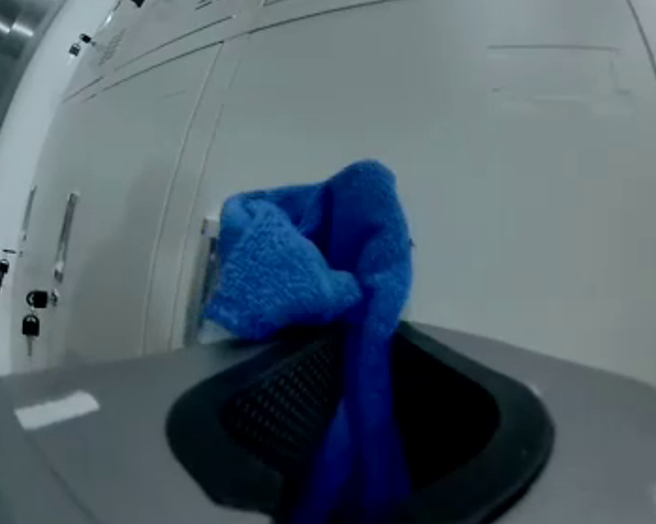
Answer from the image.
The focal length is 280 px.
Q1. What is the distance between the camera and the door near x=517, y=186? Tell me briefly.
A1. 9.5 cm, roughly.

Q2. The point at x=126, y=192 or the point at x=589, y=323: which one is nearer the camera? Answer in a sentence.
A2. The point at x=589, y=323 is nearer the lens.

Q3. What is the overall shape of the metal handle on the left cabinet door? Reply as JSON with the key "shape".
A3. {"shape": "long and narrow"}

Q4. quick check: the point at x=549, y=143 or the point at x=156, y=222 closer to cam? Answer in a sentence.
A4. The point at x=549, y=143 sits closer.

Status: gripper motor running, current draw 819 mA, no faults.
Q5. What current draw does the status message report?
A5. 819 mA

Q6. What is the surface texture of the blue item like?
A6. Fuzzy, like terry or microfiber

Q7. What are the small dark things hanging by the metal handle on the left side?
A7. They are keys, with one of them in the cabinet lock.

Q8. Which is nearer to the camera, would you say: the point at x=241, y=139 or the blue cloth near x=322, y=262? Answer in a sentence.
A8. The blue cloth near x=322, y=262 is nearer.

